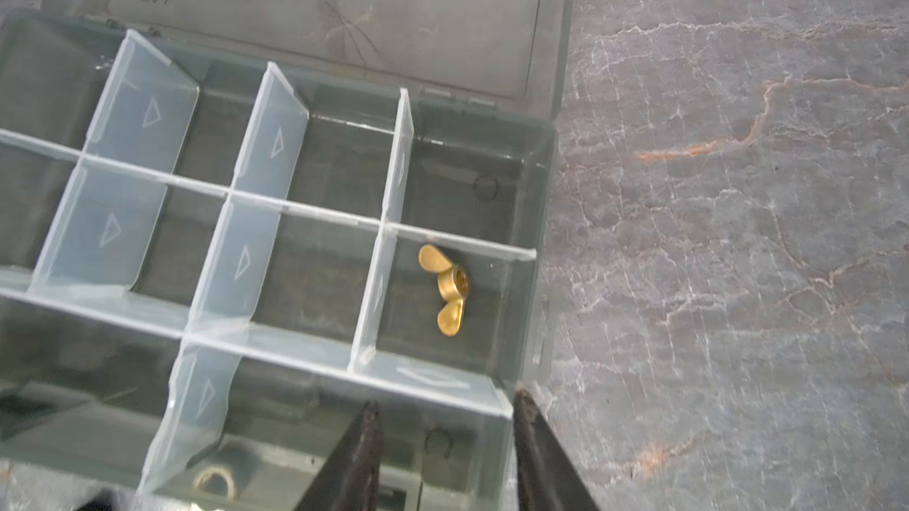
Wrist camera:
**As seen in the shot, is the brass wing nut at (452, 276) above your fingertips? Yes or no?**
yes

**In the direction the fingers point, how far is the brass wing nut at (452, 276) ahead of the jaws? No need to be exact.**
roughly 4 in

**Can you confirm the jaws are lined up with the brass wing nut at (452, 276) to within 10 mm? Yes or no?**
no

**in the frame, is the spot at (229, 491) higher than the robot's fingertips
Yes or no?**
no

